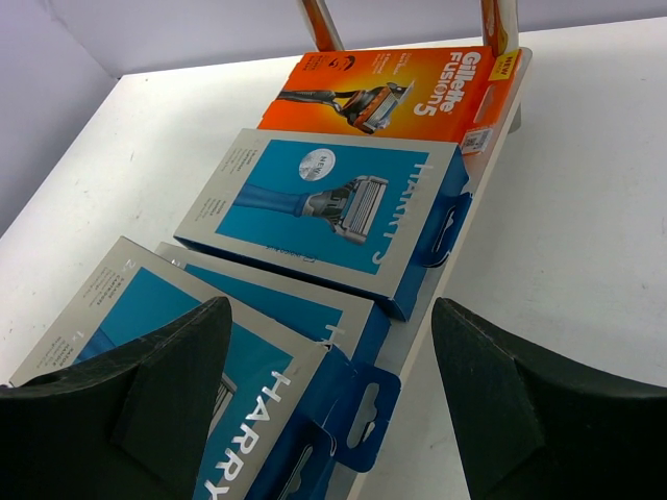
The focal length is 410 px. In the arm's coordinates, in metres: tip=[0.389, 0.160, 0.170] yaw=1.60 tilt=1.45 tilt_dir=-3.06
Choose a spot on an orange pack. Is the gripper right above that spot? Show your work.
Orange pack: pixel (403, 93)
Going straight down, the gripper lands at: (399, 374)
Gap right in the image ~ 0.030 m
Gap up in the image ~ 0.201 m
Image right, in the arm's axes = (cos(yaw), sin(yaw)) = (cos(1.60), sin(1.60)) = (-0.029, 1.000)
Image up, in the arm's axes = (-sin(yaw), cos(yaw)) = (-1.000, -0.029)
Move = gap right * image right + gap up * image up = 0.030 * (-0.029, 1.000) + 0.201 * (-1.000, -0.029) = (-0.202, 0.024) m
Target = tip + move = (0.389, 0.160) + (-0.202, 0.024) = (0.187, 0.184) m
Distance to move = sqrt((-0.202)**2 + 0.024**2) = 0.203 m
Lined up (within 0.02 m)? 0.203 >= 0.02, so no
